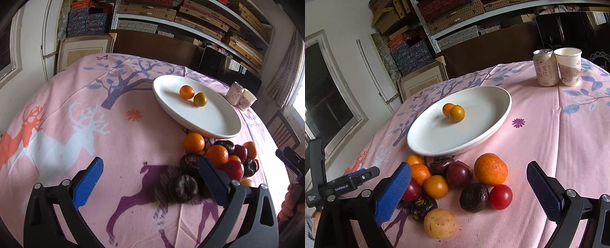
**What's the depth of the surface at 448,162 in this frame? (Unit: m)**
0.222

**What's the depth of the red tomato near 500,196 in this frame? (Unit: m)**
0.145

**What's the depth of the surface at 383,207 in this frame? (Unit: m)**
0.066

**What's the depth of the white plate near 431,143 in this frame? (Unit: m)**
0.321

